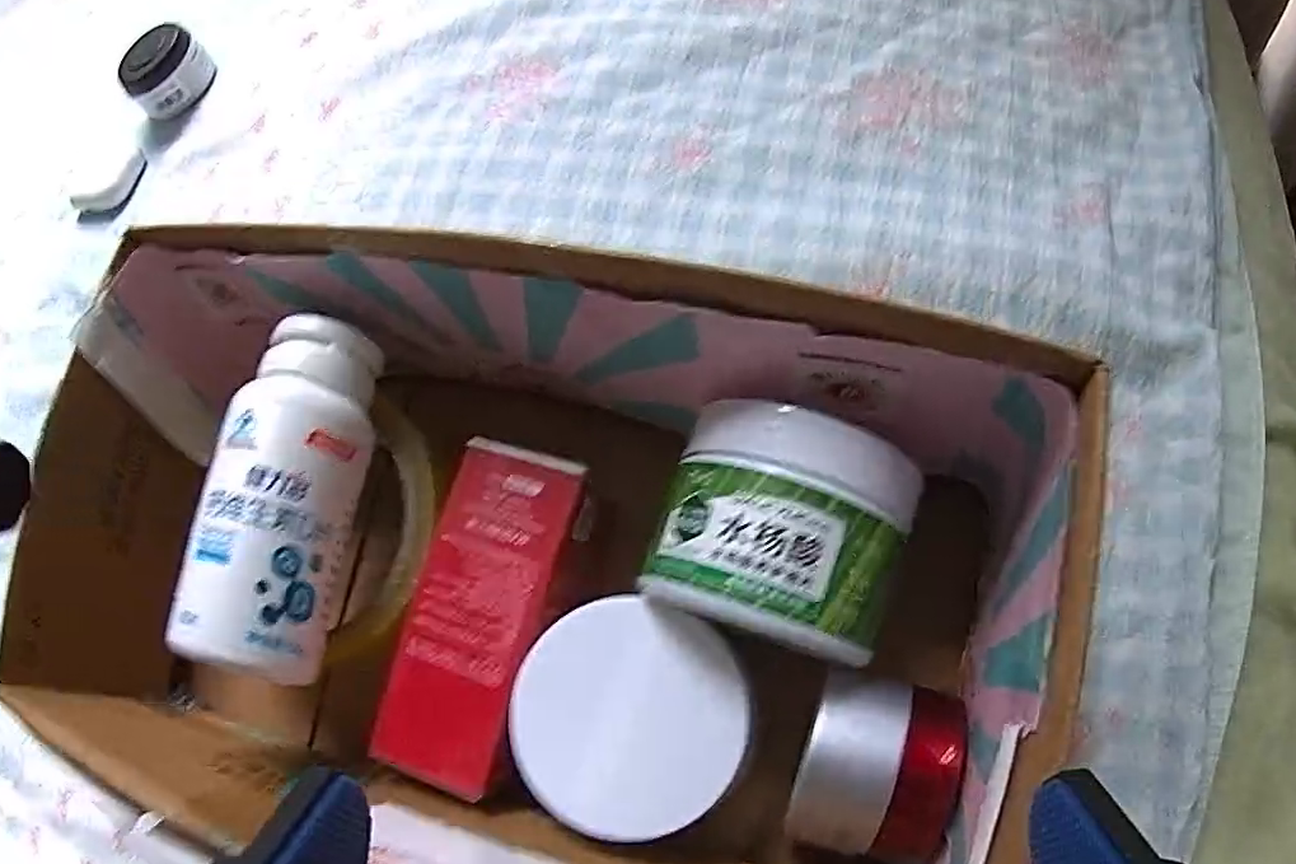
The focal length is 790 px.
Suppose the white bottle seen at (258, 596) and the red-lidded jar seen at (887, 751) swapped spots. In the image, which side of the red-lidded jar would the white bottle seen at (258, 596) then be on: left or right?
right

With x increasing rightward in the image, would sorting the list [the red-lidded jar, the white bottle seen at (258, 596)] by descending x leave it unchanged?
yes

